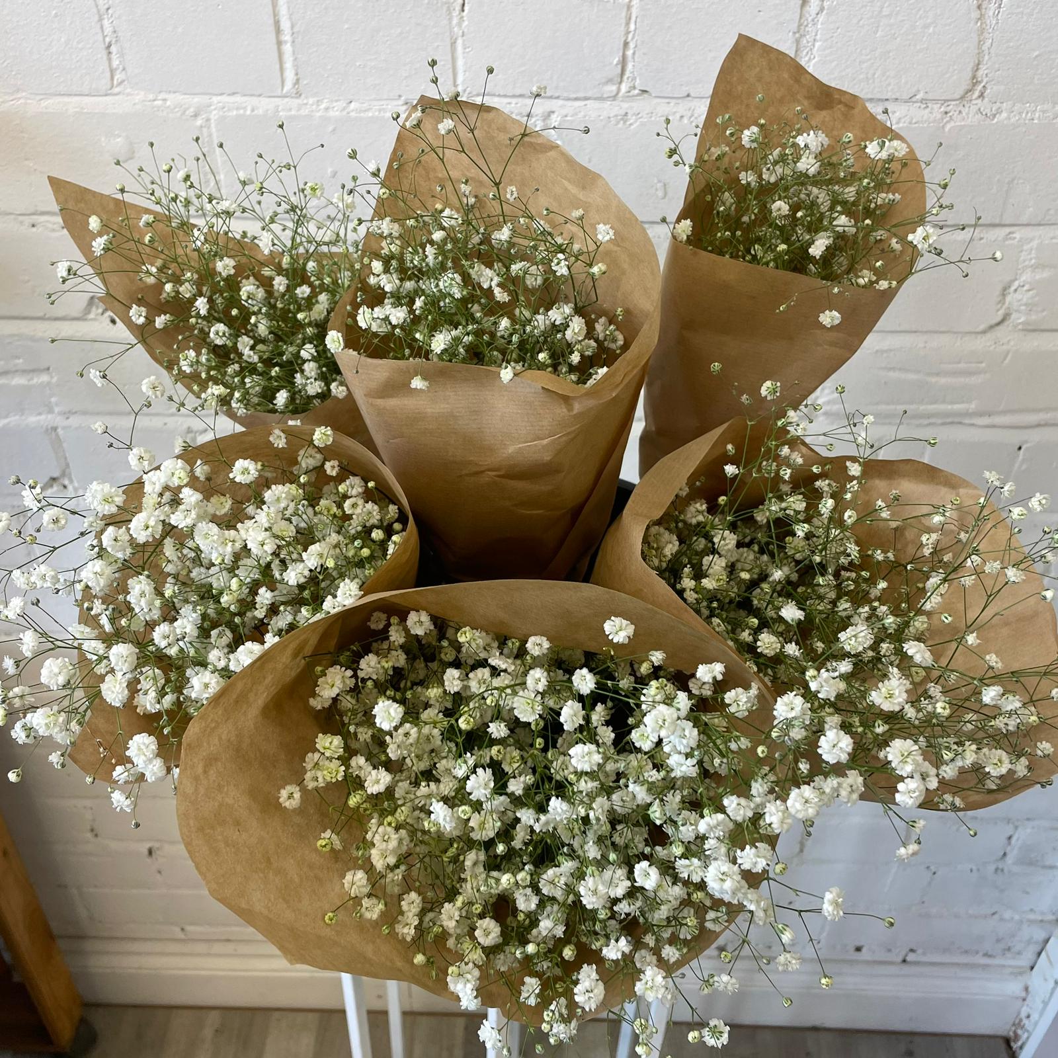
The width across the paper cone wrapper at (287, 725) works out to 9.6 in.
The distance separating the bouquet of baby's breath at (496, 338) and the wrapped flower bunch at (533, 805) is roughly 9.5 in.
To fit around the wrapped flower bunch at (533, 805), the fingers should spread 9.5 in.
